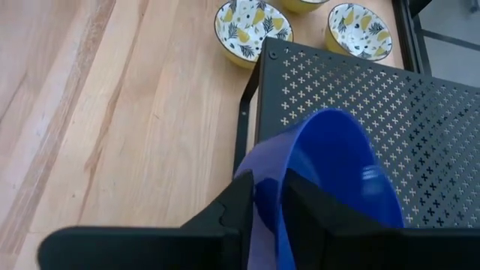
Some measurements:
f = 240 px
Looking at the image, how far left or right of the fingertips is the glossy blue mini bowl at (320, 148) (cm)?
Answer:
right: 4.0 cm
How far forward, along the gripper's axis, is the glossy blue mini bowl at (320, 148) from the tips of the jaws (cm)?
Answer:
roughly 4.9 cm
